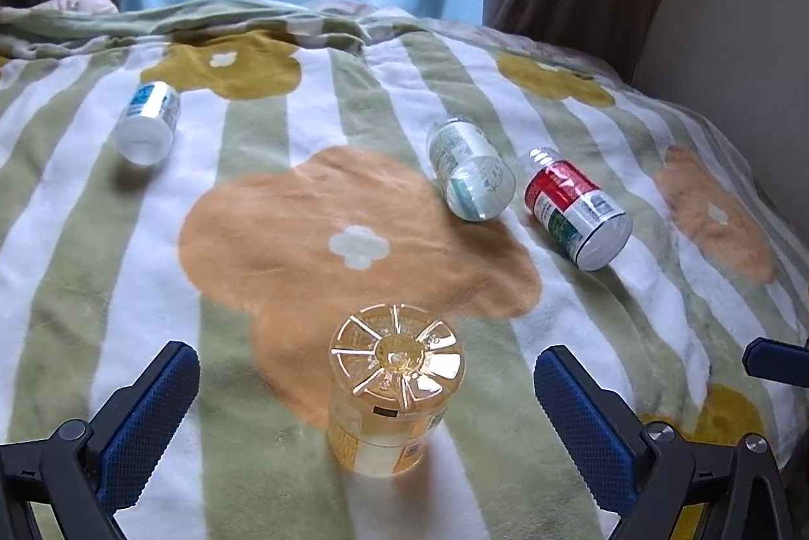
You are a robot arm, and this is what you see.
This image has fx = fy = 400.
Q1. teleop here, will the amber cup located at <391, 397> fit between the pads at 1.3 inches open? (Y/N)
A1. N.

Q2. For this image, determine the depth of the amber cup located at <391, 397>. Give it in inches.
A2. 5.7 inches.

